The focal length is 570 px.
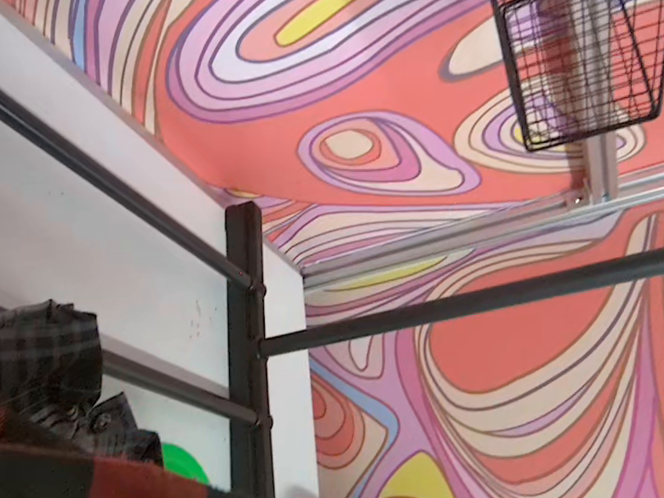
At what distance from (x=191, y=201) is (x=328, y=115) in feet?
0.632

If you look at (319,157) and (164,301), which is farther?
(319,157)

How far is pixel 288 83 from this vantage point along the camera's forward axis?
2.136 feet

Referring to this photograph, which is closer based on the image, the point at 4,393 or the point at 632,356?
the point at 4,393

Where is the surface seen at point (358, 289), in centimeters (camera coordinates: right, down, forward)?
(3.6, 6.4, 99.1)

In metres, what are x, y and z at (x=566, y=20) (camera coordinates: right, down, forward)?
(0.212, -0.202, 0.595)

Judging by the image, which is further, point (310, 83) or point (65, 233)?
point (310, 83)

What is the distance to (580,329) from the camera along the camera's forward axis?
84.0 centimetres

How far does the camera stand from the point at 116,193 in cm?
51.1

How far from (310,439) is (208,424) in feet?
0.849

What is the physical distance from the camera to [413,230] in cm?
94.5

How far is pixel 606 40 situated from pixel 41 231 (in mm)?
553

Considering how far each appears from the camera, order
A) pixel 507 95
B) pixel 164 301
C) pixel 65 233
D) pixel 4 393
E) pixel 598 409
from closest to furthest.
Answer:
pixel 4 393, pixel 65 233, pixel 164 301, pixel 507 95, pixel 598 409

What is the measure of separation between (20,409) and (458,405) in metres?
0.708

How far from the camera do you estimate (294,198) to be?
2.727 feet

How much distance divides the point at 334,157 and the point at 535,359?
1.230 feet

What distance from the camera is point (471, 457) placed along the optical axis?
0.824 m

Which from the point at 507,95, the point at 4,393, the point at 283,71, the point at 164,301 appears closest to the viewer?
the point at 4,393

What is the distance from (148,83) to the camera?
2.004 ft

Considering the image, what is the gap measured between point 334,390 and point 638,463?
39.4 cm

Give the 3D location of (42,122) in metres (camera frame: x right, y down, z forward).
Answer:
(-0.238, -0.098, 0.433)

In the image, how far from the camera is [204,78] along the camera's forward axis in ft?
2.038

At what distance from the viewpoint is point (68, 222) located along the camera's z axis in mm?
475
